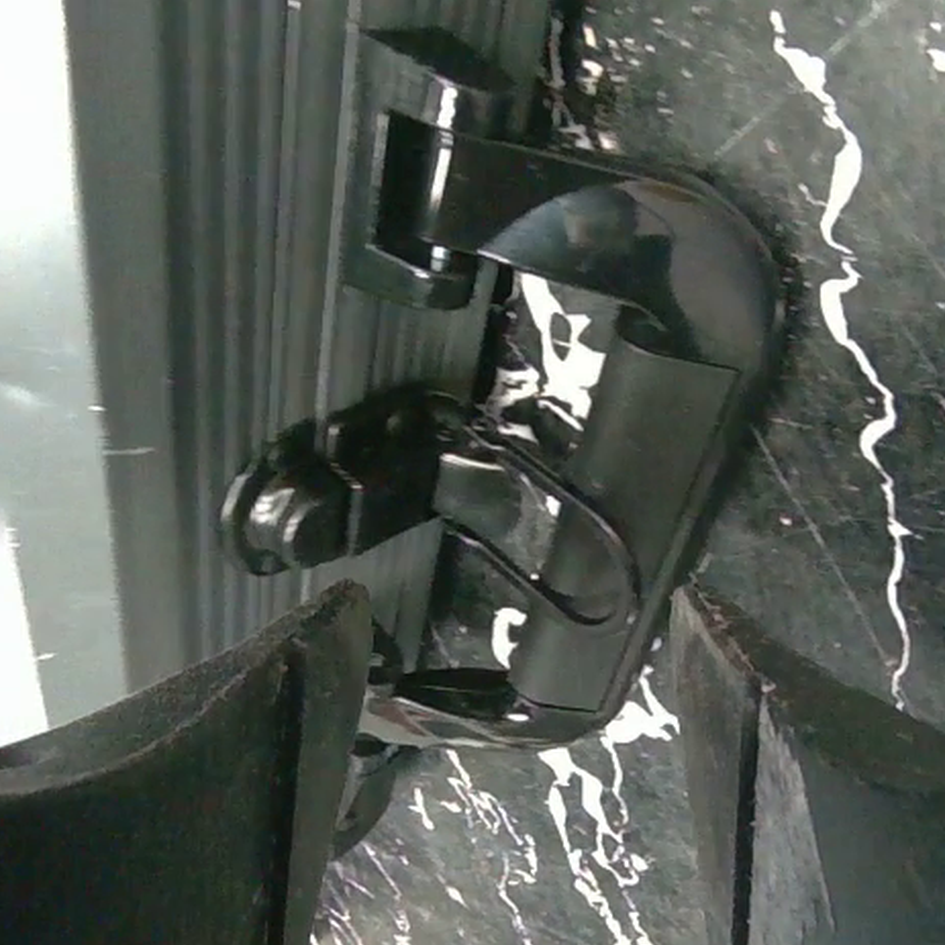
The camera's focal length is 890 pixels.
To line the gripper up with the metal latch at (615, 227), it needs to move 0.6 in to the right.
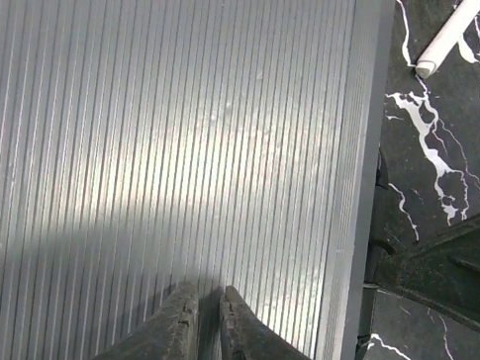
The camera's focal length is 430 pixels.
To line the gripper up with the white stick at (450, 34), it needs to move 6.1 in to the right.
